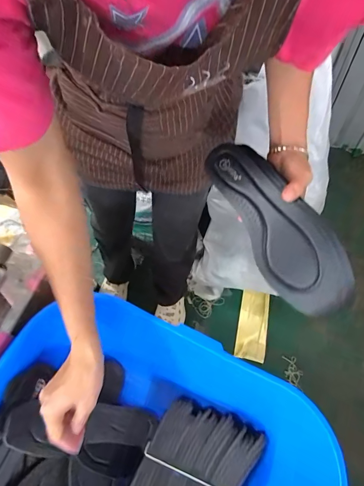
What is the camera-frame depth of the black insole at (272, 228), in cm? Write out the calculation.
Opposite edges: (226, 143), (333, 312)
Actual size parallel to the image plane ≈ 25.6 cm
Apparent size = √((333 - 226)² + (312 - 143)²) = 200 px
Focal length ≈ 300 px
Depth = focal length · actual size / apparent size = 300 · 25.6 / 200 = 38.4 cm
